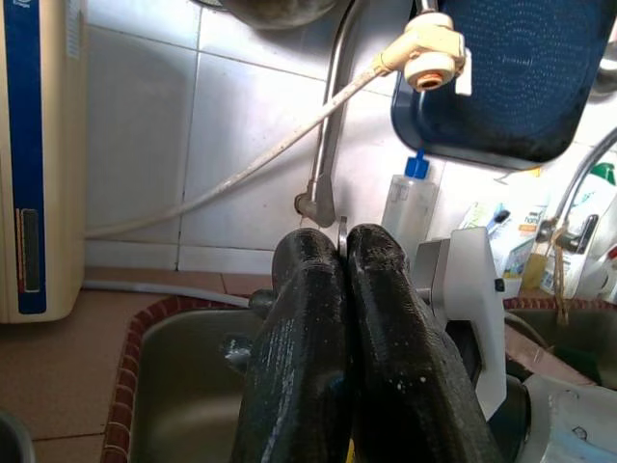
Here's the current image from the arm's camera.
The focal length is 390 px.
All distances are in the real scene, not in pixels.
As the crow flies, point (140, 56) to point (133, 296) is 272 mm.
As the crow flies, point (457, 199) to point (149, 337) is 507 mm.
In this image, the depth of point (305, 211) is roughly 520 mm.
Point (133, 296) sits 433 mm from the camera.
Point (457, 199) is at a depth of 643 mm.
